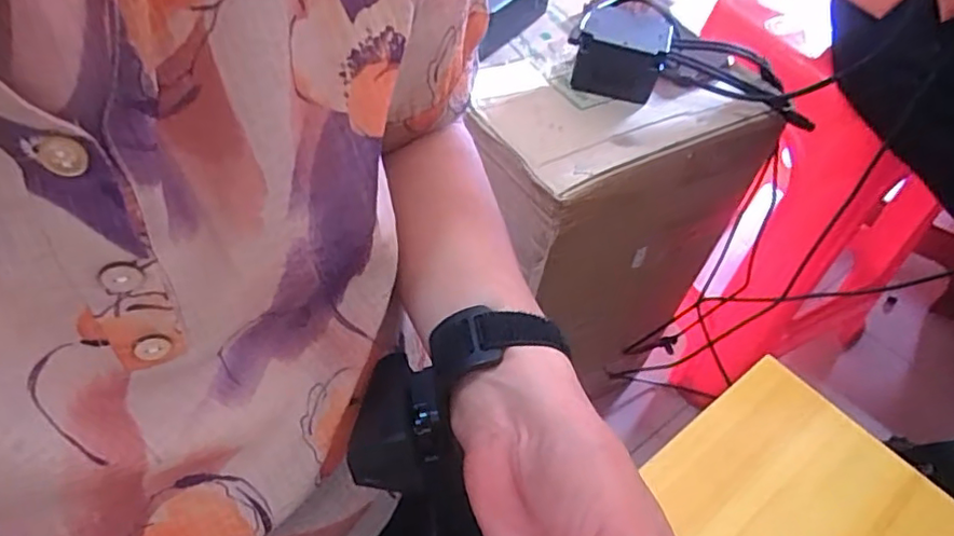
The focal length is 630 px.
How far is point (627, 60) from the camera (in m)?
0.560
